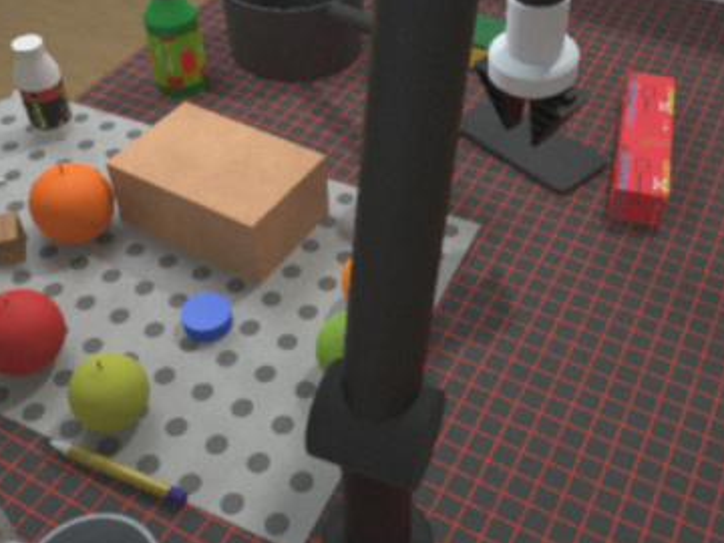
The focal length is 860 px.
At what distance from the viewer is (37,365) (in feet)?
2.24

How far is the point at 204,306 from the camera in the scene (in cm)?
73.7

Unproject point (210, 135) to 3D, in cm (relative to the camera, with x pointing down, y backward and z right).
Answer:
(-13.0, -81.3, -14.5)

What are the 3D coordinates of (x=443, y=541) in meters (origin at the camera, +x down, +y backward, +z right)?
(0.187, -0.606, 0.056)

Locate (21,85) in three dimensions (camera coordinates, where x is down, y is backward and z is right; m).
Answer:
(-0.193, -0.882, -0.355)

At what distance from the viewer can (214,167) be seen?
779 mm

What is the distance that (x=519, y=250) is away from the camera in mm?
804

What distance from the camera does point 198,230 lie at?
0.77 metres

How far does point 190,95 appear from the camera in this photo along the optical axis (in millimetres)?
985

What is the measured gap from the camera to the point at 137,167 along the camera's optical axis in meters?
0.78

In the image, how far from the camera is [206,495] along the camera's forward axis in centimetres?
63.1

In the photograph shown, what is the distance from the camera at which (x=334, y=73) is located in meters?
1.01
